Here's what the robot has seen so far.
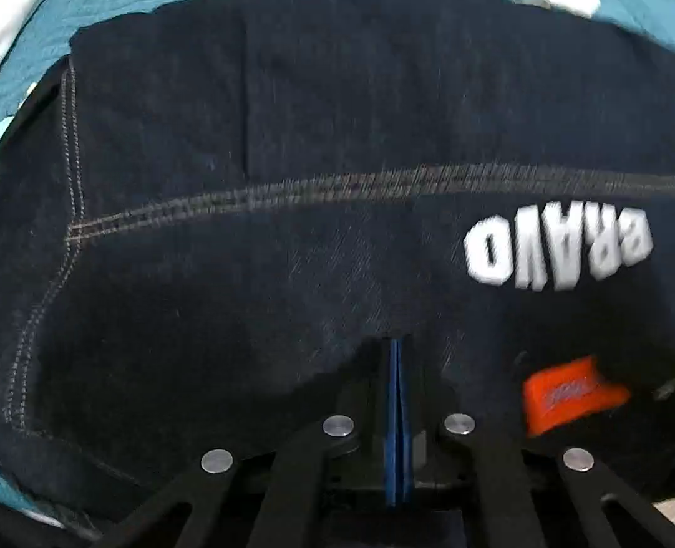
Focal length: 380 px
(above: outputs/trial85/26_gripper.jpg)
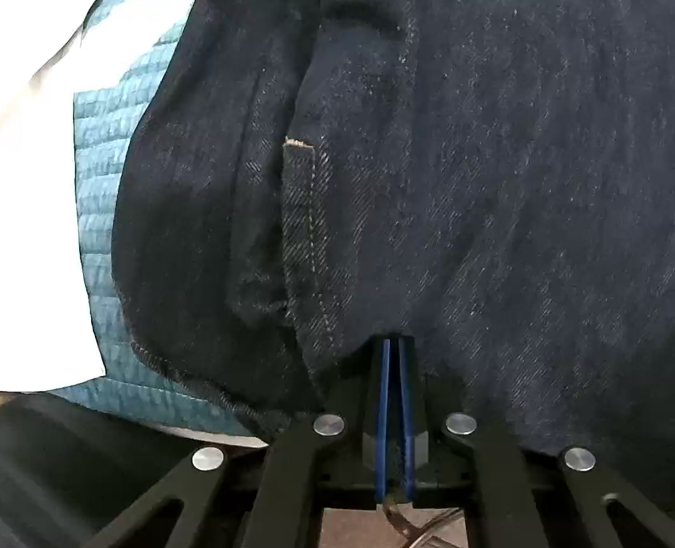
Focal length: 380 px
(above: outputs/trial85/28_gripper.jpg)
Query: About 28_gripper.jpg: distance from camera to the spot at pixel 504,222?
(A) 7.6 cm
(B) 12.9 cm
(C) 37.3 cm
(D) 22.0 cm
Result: (B)
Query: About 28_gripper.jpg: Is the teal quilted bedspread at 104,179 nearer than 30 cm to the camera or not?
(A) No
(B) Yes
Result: (B)
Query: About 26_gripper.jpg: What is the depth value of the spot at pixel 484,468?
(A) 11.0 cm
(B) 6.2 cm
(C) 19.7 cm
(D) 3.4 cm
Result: (B)
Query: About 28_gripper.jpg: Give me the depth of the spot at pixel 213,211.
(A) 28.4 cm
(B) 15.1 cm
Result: (B)
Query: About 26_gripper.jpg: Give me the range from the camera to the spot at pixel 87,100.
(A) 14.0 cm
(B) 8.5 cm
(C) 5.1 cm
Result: (A)
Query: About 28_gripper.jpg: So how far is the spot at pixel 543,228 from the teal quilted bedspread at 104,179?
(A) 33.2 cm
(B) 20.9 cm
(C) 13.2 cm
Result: (B)
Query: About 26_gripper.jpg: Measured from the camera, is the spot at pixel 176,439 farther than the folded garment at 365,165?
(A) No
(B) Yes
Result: (A)
